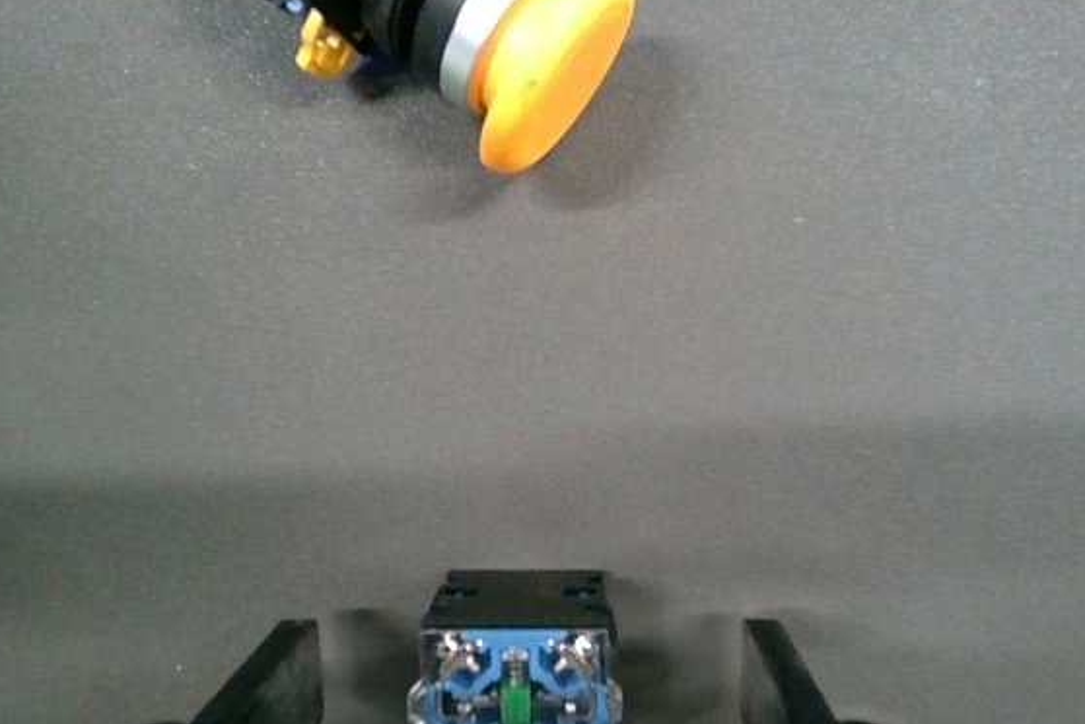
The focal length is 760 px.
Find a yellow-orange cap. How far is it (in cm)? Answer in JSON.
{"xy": [549, 55], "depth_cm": 11.1}
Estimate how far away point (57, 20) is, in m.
0.144
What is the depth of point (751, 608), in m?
0.157
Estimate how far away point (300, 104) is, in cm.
14.5
